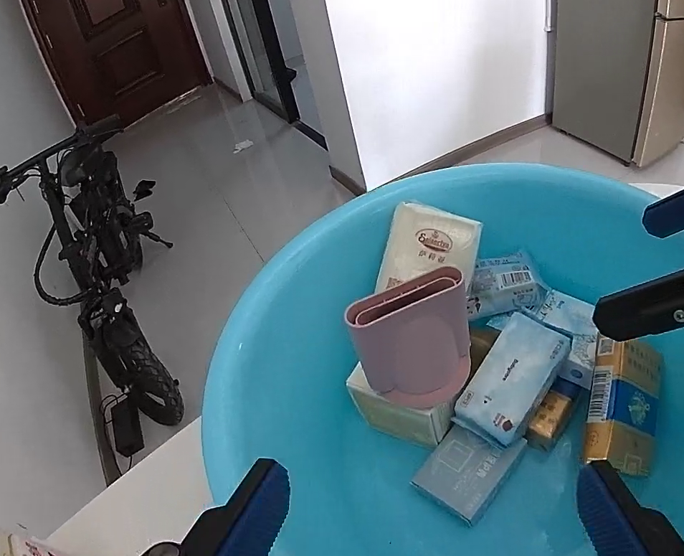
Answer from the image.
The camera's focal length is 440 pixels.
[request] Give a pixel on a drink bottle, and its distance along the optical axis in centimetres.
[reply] not in frame
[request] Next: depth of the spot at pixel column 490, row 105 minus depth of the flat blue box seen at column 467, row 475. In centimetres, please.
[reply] 143 centimeters
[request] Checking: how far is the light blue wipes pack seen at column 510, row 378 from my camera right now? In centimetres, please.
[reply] 24 centimeters
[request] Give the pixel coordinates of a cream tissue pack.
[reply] column 431, row 245
